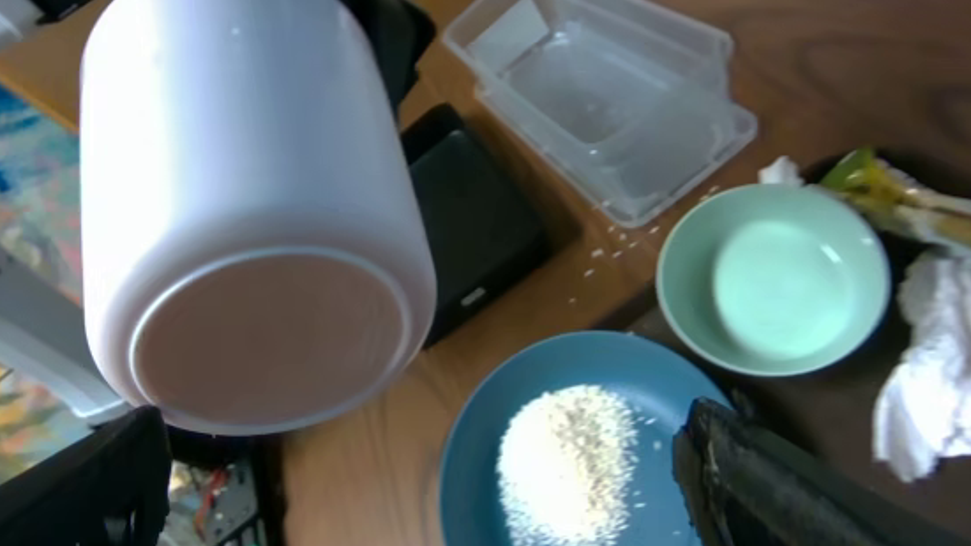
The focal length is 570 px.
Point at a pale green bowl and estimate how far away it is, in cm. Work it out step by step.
Location: (774, 265)
Opposite edges: (773, 186), (773, 375)
Size in pixels = 375 − 186 = 189 px
Physical size ≈ 11.8 cm
Depth = focal length × physical size / size in pixels = 570 × 11.8 / 189 = 35.6 cm
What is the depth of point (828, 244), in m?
0.357
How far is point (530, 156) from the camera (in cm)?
60.4
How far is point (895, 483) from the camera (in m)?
0.303
